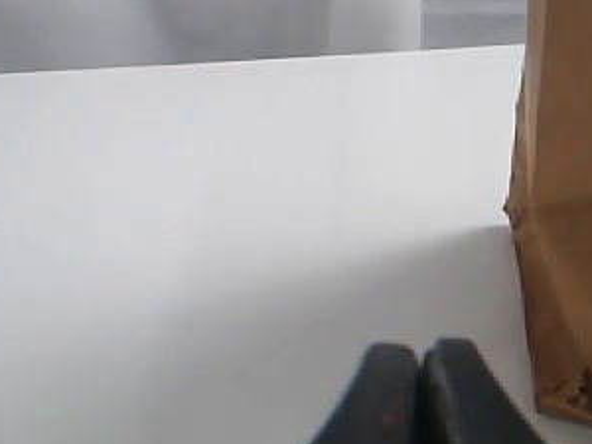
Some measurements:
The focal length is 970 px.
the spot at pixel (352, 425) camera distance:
3.7 inches.
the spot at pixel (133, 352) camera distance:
16.6 inches.
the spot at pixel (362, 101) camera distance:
22.9 inches.
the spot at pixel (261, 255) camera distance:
18.4 inches.
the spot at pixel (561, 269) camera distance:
13.2 inches.
